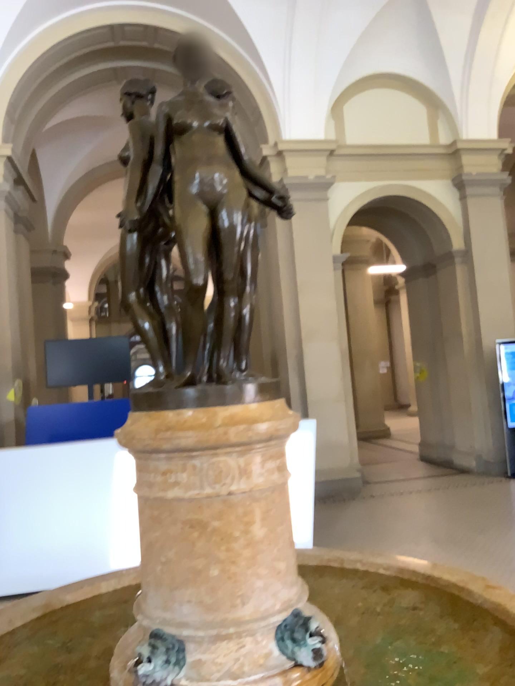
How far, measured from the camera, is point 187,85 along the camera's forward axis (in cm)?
162

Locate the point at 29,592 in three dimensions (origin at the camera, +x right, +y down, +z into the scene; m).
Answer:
(-0.90, 0.99, 2.27)

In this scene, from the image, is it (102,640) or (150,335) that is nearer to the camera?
(150,335)

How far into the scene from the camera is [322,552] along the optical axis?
2.46m

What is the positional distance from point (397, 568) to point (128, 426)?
131cm

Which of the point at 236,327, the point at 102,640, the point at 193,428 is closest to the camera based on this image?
the point at 193,428

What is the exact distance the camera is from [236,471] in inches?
59.0

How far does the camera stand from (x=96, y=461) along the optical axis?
4684 millimetres

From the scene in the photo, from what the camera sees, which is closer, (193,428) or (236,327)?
(193,428)

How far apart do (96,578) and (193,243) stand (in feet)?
5.25

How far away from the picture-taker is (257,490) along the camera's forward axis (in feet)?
5.00

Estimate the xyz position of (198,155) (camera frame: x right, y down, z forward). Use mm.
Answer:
(-161, -497, 1548)

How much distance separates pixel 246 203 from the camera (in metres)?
1.62

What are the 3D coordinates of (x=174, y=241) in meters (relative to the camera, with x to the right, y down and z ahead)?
(-0.22, -0.27, 1.53)

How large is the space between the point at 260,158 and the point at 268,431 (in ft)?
2.66

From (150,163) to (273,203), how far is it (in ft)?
1.23

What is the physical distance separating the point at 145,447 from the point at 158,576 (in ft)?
1.11

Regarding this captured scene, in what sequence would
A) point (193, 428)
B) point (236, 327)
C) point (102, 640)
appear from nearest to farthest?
point (193, 428)
point (236, 327)
point (102, 640)

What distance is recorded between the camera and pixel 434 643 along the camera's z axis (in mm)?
1813

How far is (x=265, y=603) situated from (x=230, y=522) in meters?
0.23

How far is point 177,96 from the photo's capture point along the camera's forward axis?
1.66m

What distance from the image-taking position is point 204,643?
1.45m
